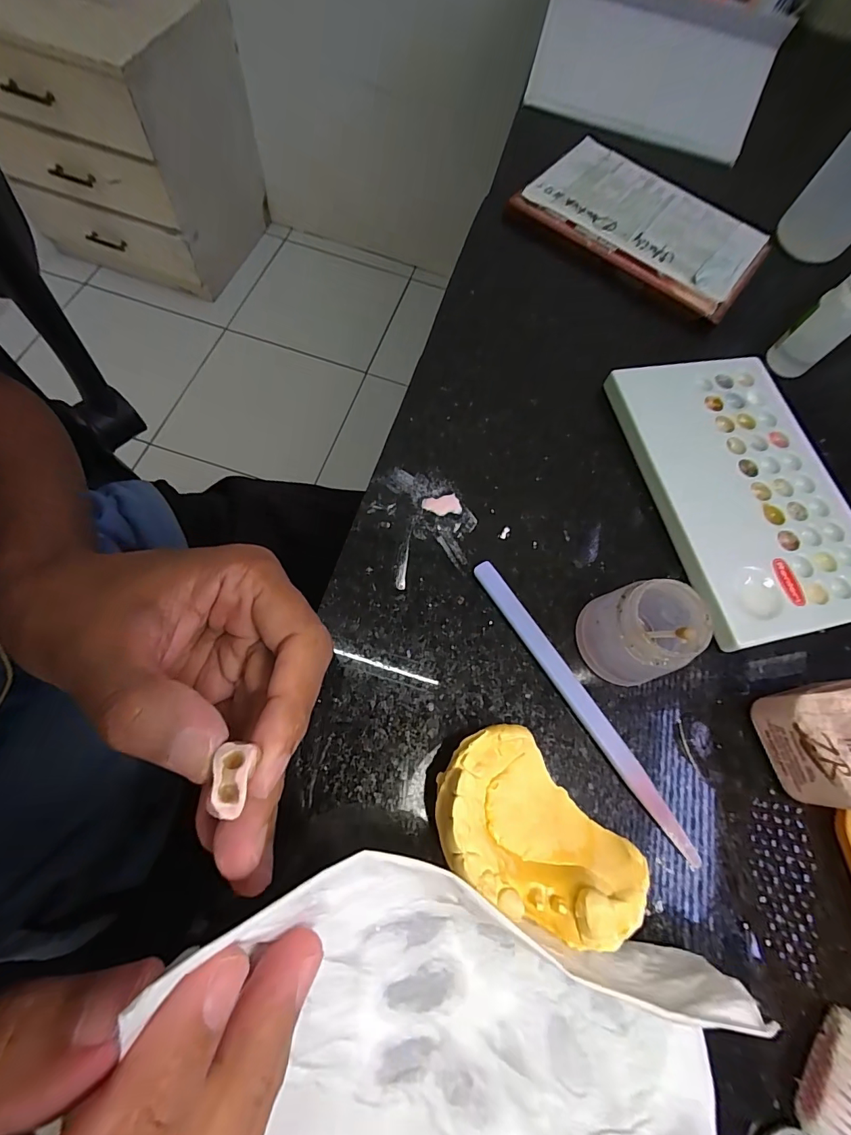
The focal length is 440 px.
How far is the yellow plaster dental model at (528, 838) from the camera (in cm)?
15.0
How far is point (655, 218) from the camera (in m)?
0.282
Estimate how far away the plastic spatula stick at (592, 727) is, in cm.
18.3
